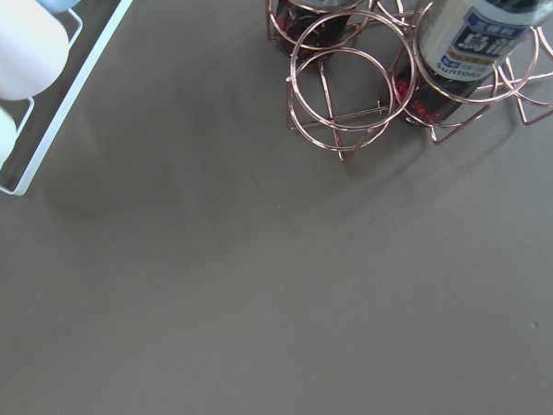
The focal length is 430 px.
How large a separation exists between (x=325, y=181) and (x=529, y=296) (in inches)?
8.41

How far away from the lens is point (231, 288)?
39.6cm

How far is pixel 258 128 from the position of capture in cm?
41.2

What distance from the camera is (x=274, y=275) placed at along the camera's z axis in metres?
0.396

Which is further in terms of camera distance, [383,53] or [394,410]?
[383,53]

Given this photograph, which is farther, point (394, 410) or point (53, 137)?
point (53, 137)

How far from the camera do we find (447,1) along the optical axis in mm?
246

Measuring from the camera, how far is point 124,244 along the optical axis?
1.319 feet

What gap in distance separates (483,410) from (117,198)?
0.384 m

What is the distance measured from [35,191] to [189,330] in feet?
0.642

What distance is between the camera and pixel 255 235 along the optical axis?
0.401 meters

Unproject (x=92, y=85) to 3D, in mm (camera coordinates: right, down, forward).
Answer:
(-179, -118, 418)

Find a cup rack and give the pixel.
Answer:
(39,93)

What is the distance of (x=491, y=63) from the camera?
0.880 ft

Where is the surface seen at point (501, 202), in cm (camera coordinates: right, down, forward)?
(21.0, -0.5, 40.1)

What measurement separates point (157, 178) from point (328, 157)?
0.163 m

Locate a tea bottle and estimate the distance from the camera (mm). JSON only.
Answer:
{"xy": [483, 36], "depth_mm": 244}

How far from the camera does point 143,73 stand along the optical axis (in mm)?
419
